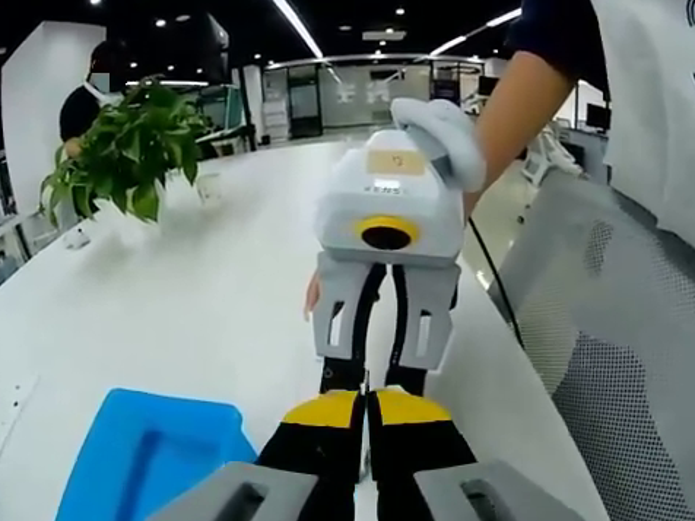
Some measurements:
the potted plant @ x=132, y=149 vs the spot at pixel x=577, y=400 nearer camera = spot at pixel x=577, y=400
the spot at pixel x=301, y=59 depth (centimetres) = 496.7
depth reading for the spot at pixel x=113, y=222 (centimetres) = 75.6
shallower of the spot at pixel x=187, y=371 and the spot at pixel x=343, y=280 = spot at pixel x=343, y=280
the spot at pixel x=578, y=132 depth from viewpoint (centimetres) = 294.6
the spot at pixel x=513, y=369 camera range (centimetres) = 23.3
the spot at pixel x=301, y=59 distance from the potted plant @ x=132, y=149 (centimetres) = 588.9
